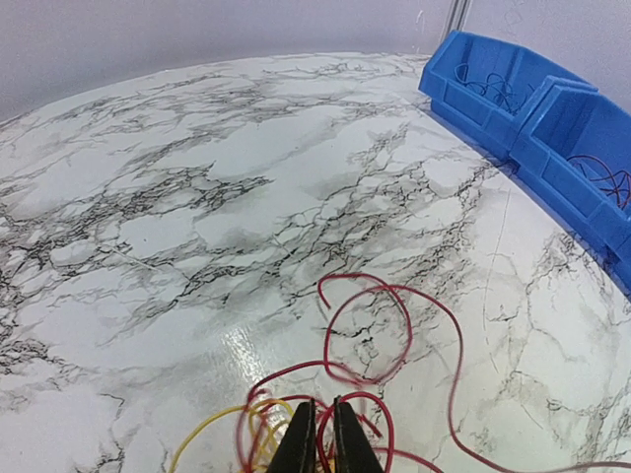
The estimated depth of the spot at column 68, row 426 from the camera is 0.12 m.
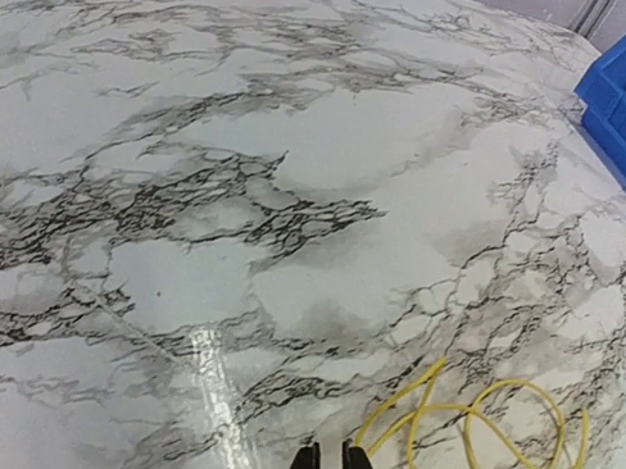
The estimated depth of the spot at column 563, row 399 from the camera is 0.17 m.
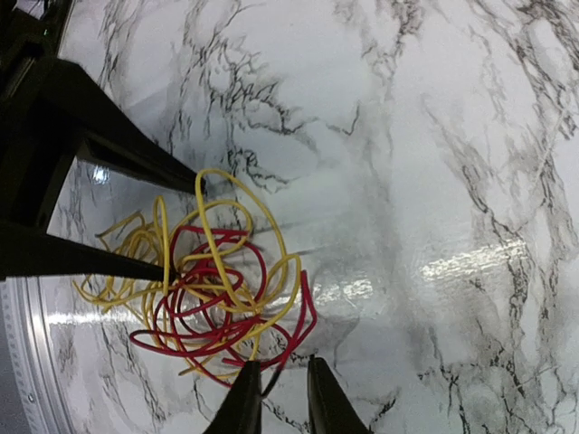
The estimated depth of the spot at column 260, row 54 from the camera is 0.15 m.
